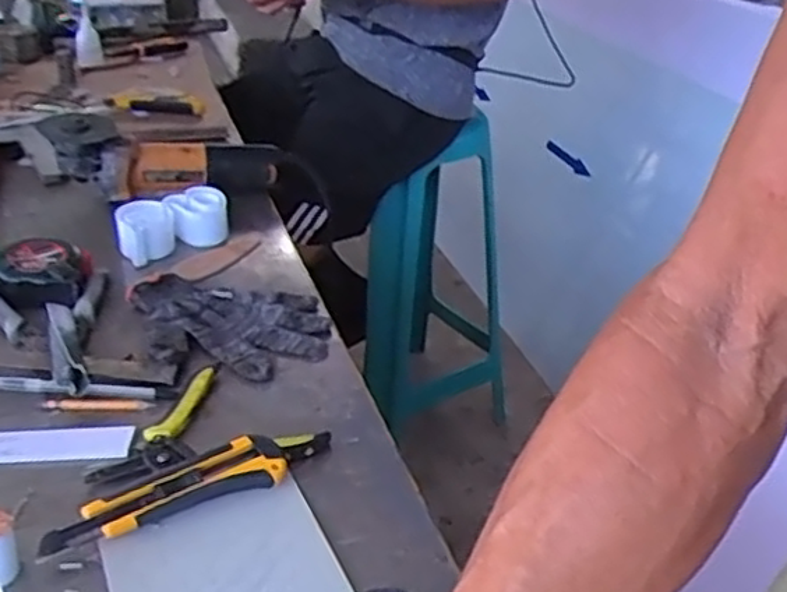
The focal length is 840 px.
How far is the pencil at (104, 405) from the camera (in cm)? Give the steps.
Edge pixels: (41, 405), (154, 405)
True size parallel to the image plane ≈ 9.1 cm
Size in the image = 154 - 41 = 113 px
Distance from the camera = focal length × true size / size in the image = 840 × 9.1 / 113 = 67.6 cm
